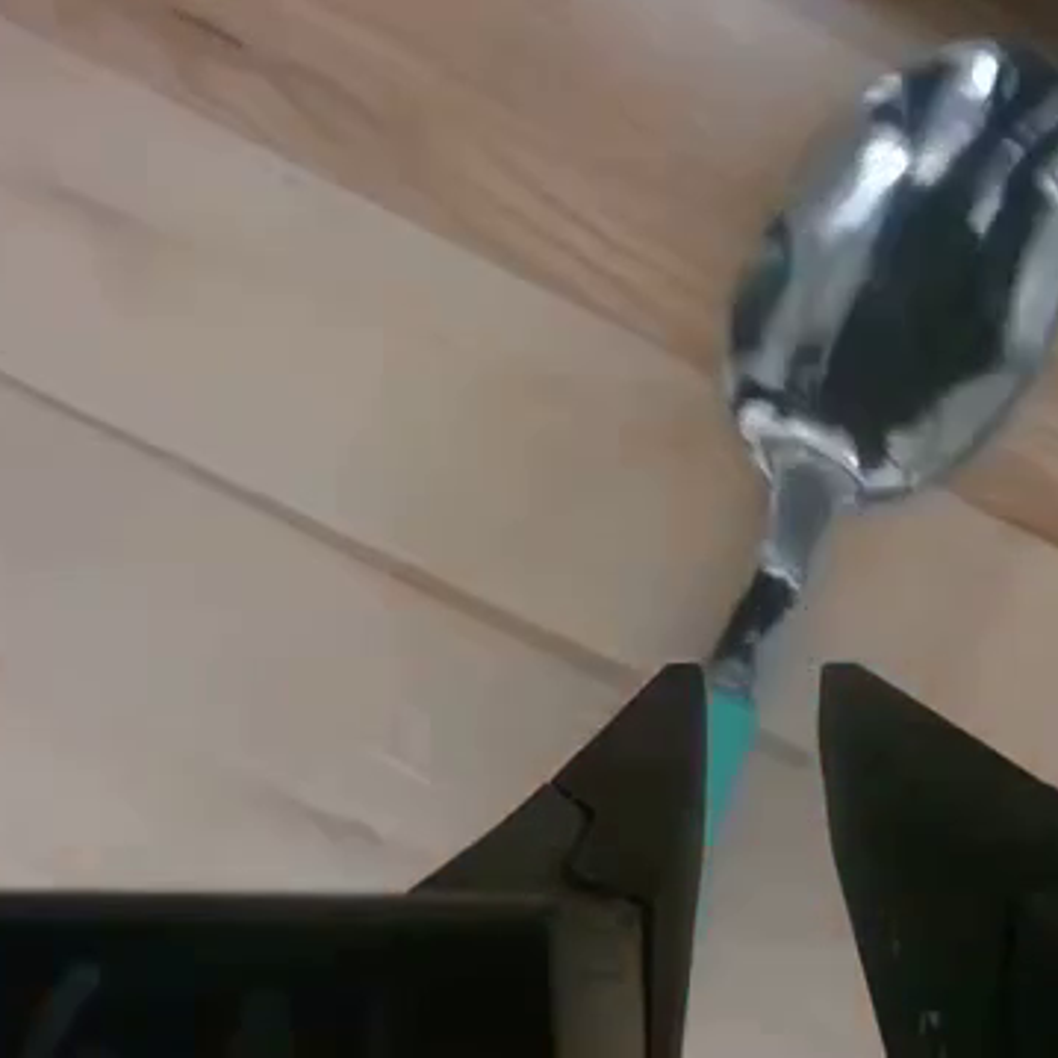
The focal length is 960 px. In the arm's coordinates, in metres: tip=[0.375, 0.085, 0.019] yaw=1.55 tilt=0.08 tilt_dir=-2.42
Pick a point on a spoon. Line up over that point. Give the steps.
Spoon: at (906, 290)
Spot straight below the gripper: (758, 610)
Gap right in the image ~ 0.015 m
Gap up in the image ~ 0.043 m
Image right, in the arm's axes = (cos(yaw), sin(yaw)) = (cos(1.55), sin(1.55)) = (0.021, 1.000)
Image up, in the arm's axes = (-sin(yaw), cos(yaw)) = (-1.000, 0.021)
Move = gap right * image right + gap up * image up = 0.015 * (0.021, 1.000) + 0.043 * (-1.000, 0.021) = (-0.043, 0.016) m
Target = tip + move = (0.375, 0.085) + (-0.043, 0.016) = (0.332, 0.101) m
Length of the move = sqrt((-0.043)**2 + 0.016**2) = 0.046 m
Lined up before the move (within 0.02 m)? 0.046 >= 0.02, so no
